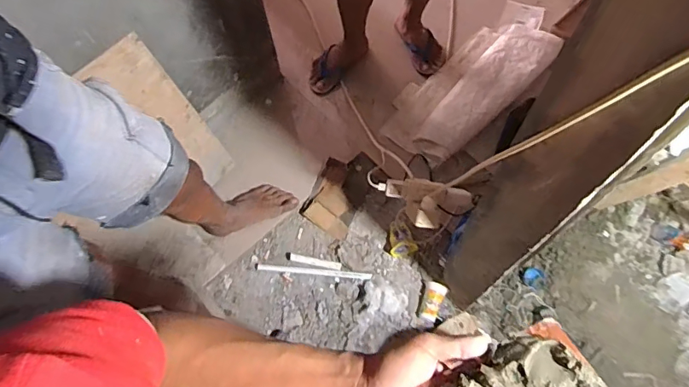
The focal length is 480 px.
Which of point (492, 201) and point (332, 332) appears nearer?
point (492, 201)

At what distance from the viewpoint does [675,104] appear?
0.403m

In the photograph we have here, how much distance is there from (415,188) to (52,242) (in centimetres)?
75.7

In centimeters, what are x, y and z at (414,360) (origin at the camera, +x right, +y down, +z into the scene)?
(6.3, 15.0, 42.9)

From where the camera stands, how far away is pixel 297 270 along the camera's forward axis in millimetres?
1366

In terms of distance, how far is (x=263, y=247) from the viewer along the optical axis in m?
1.381

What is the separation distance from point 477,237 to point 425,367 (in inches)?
22.62

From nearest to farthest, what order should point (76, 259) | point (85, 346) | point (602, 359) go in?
point (85, 346) → point (76, 259) → point (602, 359)

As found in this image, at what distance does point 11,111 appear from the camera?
1.479ft

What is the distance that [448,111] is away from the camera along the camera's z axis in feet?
4.691

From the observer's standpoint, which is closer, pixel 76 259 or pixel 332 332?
pixel 76 259

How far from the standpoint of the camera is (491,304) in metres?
1.341

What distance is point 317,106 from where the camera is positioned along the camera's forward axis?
5.137 feet

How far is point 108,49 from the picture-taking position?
41.62 inches

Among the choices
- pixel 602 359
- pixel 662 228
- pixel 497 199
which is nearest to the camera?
pixel 497 199

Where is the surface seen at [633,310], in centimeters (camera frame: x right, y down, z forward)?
(81.8, 33.1, 135.0)

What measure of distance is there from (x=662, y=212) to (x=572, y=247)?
1.087 ft

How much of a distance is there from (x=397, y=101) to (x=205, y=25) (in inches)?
24.36

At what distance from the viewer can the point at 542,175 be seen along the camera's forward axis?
60.5 cm

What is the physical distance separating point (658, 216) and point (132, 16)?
1.573 meters

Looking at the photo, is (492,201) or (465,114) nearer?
(492,201)

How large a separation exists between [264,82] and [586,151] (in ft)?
3.677

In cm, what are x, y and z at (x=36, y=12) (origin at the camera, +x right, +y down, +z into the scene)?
(-53.6, -31.5, 83.1)
